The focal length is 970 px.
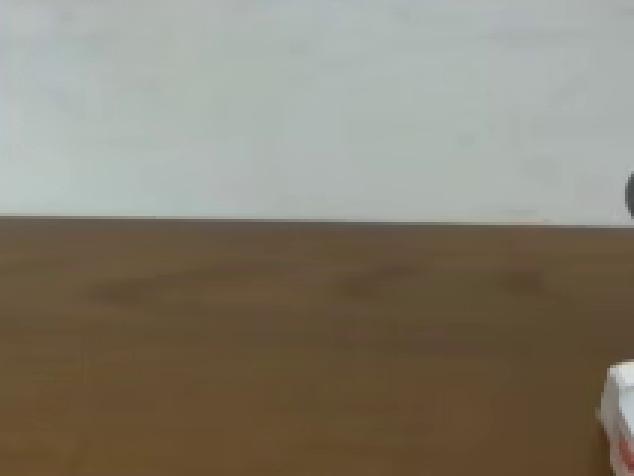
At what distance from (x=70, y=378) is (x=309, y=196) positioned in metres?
0.21

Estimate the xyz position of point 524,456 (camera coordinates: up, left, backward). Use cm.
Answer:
(-8.9, -8.3, -39.2)

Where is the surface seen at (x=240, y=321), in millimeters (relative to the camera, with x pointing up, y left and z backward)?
(-43, 40, -494)

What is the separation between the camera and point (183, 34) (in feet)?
1.86

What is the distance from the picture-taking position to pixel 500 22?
1.820 feet

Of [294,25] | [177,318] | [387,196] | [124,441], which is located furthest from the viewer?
[387,196]

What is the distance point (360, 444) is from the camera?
15.73 inches

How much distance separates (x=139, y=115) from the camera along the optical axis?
587mm

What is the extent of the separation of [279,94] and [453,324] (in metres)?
0.18

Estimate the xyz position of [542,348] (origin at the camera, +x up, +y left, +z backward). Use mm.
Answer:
(-54, -107, -470)

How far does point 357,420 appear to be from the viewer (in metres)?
0.42

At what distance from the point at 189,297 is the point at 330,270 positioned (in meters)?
0.08

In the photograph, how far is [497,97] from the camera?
57.2 centimetres

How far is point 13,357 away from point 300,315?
0.15 metres

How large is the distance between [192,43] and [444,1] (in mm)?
142

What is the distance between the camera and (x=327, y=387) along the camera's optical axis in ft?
1.44

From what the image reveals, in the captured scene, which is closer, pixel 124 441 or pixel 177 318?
pixel 124 441

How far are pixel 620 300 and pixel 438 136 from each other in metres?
0.14

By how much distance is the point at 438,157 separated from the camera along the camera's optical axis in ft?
1.93

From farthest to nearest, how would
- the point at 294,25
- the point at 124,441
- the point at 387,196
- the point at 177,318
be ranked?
the point at 387,196, the point at 294,25, the point at 177,318, the point at 124,441

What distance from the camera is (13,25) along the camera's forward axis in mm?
569

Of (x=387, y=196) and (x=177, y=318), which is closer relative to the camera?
(x=177, y=318)
